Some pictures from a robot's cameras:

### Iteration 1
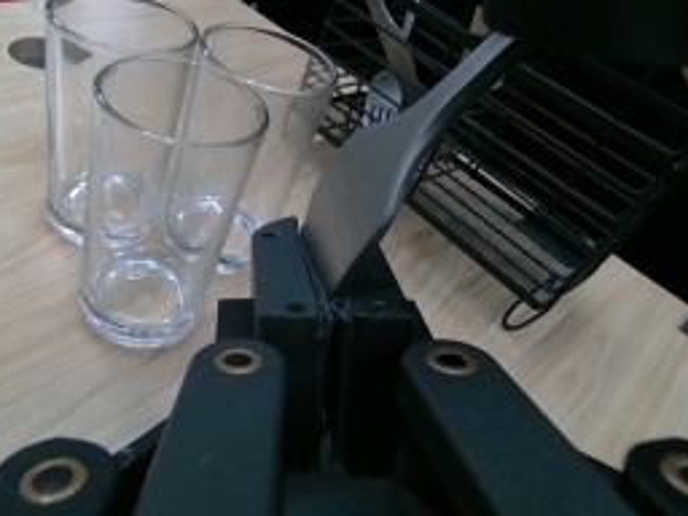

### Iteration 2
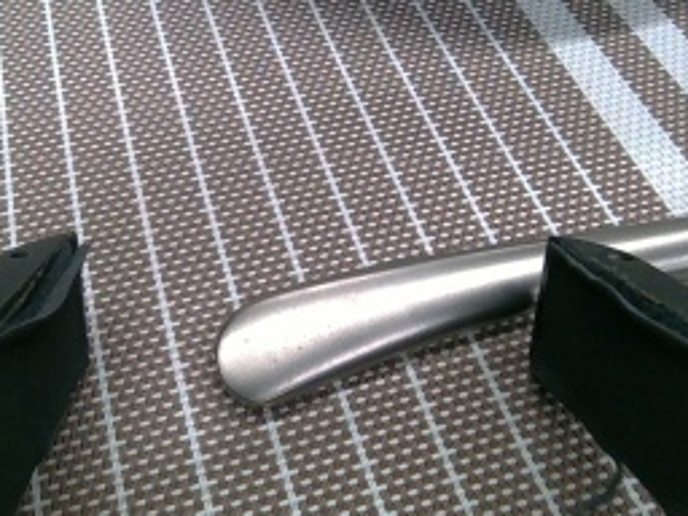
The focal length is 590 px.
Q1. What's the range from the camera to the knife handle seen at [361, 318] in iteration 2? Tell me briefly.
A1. Roughly 10.2 cm.

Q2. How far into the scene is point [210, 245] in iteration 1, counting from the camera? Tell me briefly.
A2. I'd say 22.1 cm.

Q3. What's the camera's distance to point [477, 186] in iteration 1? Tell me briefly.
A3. Depth: 42.8 cm.

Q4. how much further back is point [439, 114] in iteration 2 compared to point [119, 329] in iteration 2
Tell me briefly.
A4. 3.2 cm farther.

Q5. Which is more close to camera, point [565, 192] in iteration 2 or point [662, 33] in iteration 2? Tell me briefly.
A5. Point [565, 192] in iteration 2 is closest.

